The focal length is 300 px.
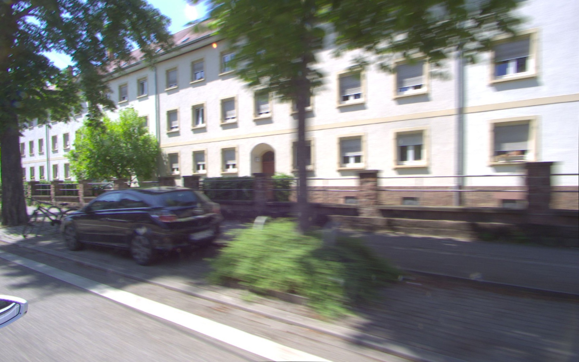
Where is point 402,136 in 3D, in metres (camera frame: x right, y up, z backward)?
(5.06, 2.18, -13.30)

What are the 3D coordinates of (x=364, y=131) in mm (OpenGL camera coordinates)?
(3546, 2522, -14039)

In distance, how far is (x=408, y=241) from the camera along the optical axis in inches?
258

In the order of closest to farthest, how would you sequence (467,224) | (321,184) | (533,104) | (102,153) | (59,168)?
(467,224)
(533,104)
(321,184)
(102,153)
(59,168)

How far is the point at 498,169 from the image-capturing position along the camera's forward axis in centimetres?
1133

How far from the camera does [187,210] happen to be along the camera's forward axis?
18.6 ft

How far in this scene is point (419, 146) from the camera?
1323 cm

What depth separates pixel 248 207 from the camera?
10122mm

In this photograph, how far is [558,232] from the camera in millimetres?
5839

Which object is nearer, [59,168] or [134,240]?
[134,240]

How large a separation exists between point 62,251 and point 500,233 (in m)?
9.54

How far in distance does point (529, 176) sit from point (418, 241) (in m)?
2.56

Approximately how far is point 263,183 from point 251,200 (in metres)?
0.82

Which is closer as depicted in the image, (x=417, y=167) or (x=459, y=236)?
(x=459, y=236)

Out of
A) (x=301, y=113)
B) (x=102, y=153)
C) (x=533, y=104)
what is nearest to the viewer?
(x=301, y=113)

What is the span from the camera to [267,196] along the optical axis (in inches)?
390

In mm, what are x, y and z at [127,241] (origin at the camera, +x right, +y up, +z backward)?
(-3151, -1030, -5756)

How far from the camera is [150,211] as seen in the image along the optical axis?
5.46 m

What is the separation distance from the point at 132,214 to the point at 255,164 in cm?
1251

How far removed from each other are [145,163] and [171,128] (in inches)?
123

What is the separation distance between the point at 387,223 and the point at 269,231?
13.4ft

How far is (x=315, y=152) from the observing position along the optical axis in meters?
15.4

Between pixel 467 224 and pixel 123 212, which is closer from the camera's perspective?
pixel 123 212
